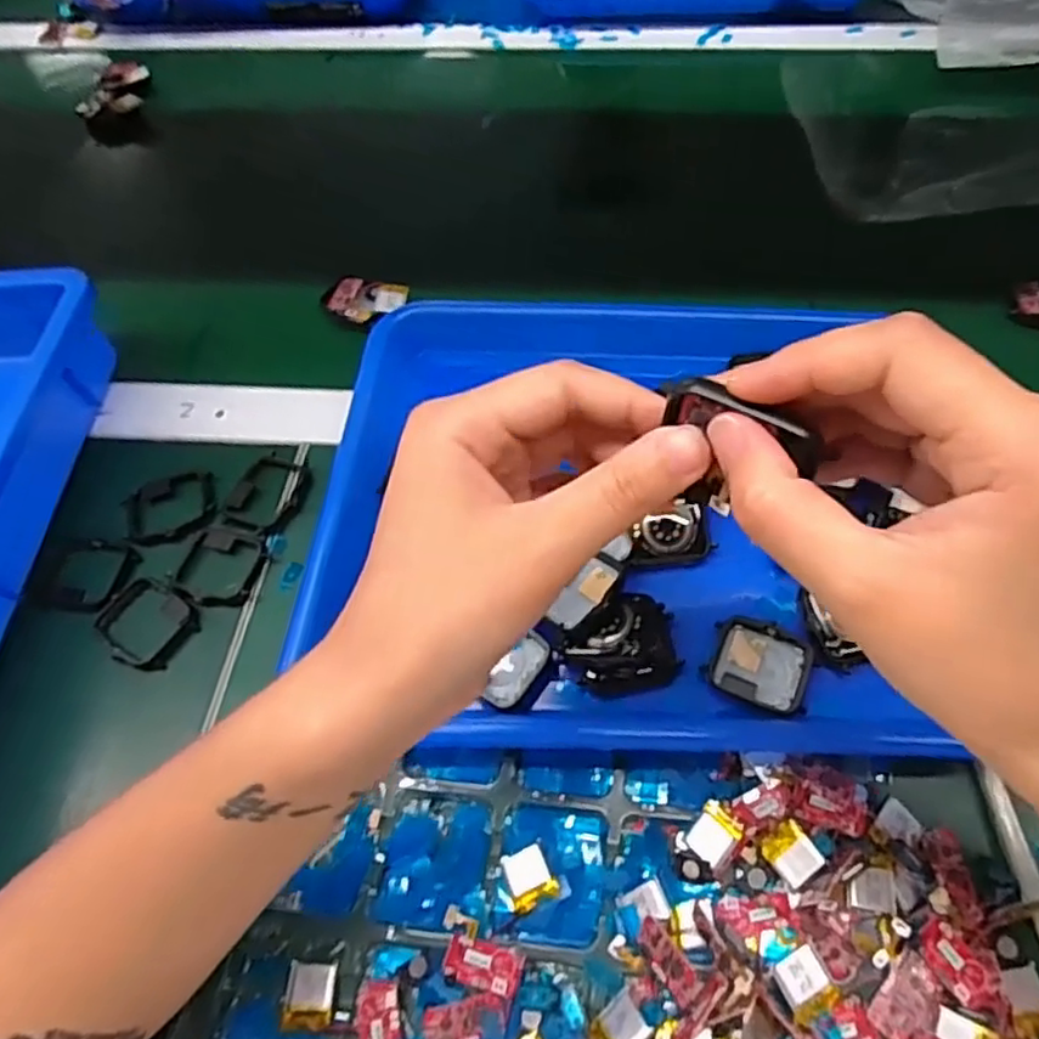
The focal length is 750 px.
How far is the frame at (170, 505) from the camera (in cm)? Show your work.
Edges: (124, 509), (217, 509)
Real size ≈ 5.1 cm
Size in pixels = 217 - 124 = 93 px
Distance from the camera = focal length · real size / size in pixels = 750 · 5.1 / 93 = 41.1 cm
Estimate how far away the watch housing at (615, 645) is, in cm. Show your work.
Edges: (563, 662), (680, 662)
Real size ≈ 5.3 cm
Size in pixels = 680 - 563 = 117 px
Distance from the camera = focal length · real size / size in pixels = 750 · 5.3 / 117 = 34.0 cm
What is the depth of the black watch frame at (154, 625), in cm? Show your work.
Edges: (180, 586), (114, 661)
Real size ≈ 5.1 cm
Size in pixels = √((180 - 114)² + (661 - 586)²) = 100 px
Distance from the camera = focal length · real size / size in pixels = 750 · 5.1 / 100 = 38.2 cm
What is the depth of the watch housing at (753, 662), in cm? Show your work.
Edges: (714, 653), (808, 683)
Real size ≈ 4.5 cm
Size in pixels = √((808 - 714)² + (683 - 653)²) = 99 px
Distance from the camera = focal length · real size / size in pixels = 750 · 4.5 / 99 = 34.1 cm
